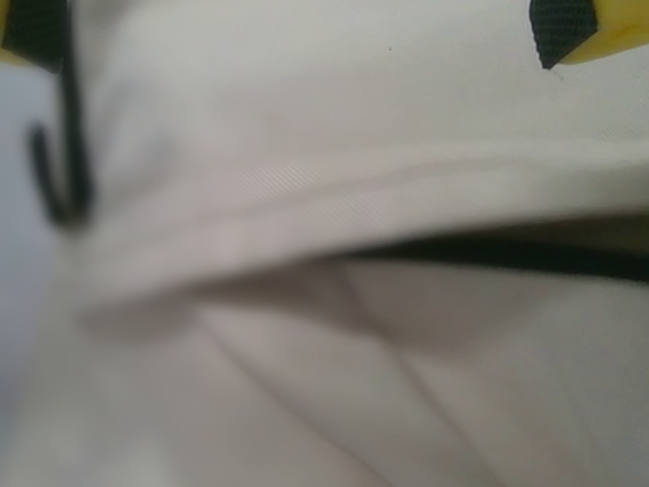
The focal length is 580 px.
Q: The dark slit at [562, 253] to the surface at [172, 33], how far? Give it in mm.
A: My estimate is 172 millimeters.
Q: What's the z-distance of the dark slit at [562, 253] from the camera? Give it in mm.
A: Somewhere near 129 millimeters.
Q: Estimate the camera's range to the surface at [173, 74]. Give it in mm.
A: Close to 217 millimeters.
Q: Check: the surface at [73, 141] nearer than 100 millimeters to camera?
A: no
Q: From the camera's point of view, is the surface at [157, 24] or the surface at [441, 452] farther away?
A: It would be the surface at [157, 24].
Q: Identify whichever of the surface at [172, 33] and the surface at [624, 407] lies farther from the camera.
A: The surface at [172, 33] is the more distant one.
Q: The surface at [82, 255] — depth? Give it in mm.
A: It's roughly 221 millimeters from the lens.
